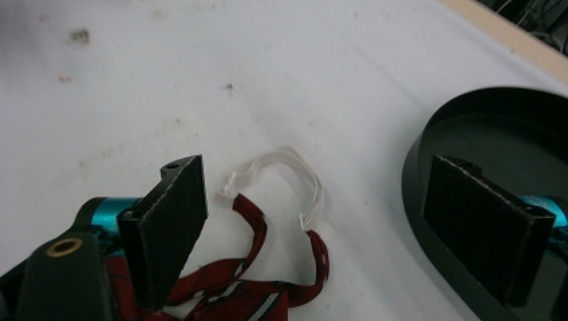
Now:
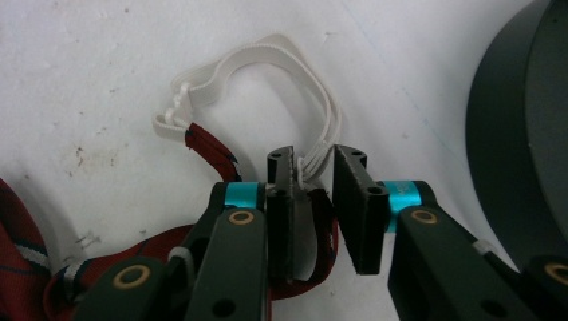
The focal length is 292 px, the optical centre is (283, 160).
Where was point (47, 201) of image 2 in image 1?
hidden
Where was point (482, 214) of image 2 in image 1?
[421, 250]
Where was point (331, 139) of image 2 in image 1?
[319, 201]
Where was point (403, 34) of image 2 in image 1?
[359, 145]
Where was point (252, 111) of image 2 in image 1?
[271, 189]
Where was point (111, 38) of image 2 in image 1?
[187, 149]
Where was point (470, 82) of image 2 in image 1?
[402, 170]
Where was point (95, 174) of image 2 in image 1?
hidden
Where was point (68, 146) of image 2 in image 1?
hidden
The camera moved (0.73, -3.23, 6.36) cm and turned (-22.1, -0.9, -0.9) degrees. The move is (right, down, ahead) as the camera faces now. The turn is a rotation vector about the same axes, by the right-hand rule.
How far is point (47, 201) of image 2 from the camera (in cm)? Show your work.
In image 1: hidden, so can't triangulate
Depth by eye ≈ 11.2 cm
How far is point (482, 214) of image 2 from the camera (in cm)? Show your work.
In image 1: (421, 250)
Lens distortion: small
Without the rotation = (421, 250) rotated by (22.1, 0.9, 0.9) degrees = (420, 137)
Parallax in y = 137 - 214 = -77 px
Pixels from centre = 137 - 160 = -23 px
Depth = (focal length * move down - pixels from centre * move ahead) / parallax = (292 * (-3.23) - (-23) * 6.36) / (-77) = (-943.16 - (-146.28)) / (-77) = -796.88 / (-77) = 10.3 cm
